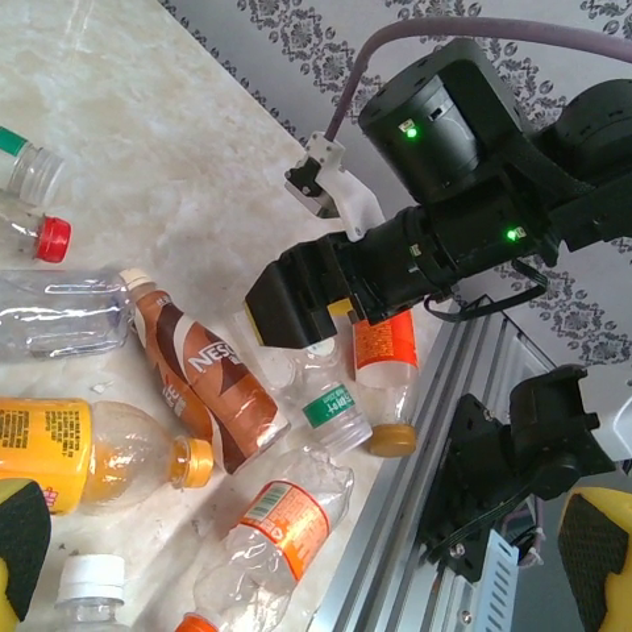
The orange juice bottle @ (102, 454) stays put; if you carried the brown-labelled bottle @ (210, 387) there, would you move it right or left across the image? Left
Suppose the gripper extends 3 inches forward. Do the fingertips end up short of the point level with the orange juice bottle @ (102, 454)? Yes
